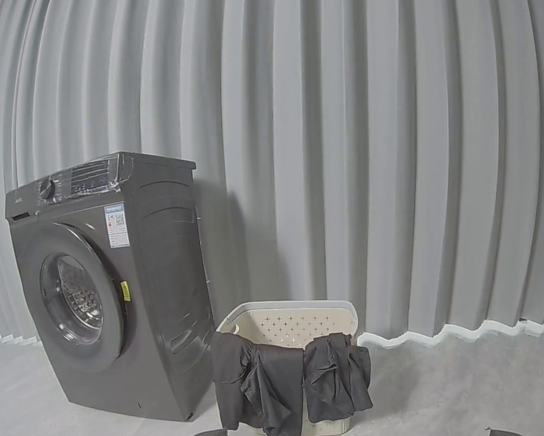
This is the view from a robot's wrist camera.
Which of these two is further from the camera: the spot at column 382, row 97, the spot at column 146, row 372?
the spot at column 382, row 97
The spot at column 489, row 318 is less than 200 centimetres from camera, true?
yes
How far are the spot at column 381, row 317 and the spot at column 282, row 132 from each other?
91.7 centimetres
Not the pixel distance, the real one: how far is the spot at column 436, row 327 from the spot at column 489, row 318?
33.7 centimetres
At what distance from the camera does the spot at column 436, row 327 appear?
107.9 centimetres
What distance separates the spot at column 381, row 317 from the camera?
114.8 centimetres
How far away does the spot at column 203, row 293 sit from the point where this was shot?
108.2 centimetres
